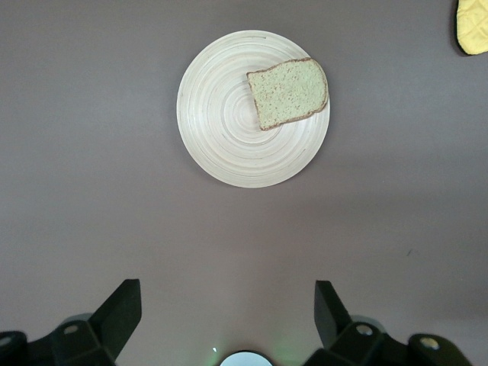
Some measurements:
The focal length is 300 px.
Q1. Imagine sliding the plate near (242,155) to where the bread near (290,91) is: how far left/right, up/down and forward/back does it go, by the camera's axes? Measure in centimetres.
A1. 9.3 cm right, 11.9 cm up, 6.1 cm back

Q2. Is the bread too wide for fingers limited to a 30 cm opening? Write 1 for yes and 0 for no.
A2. 0

